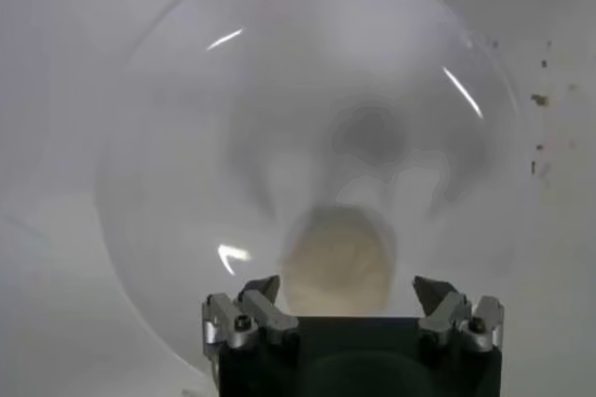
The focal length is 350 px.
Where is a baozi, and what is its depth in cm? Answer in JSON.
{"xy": [338, 261], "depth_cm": 28.1}
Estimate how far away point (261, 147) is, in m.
0.27
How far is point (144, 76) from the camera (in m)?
0.26
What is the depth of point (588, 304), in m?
0.30
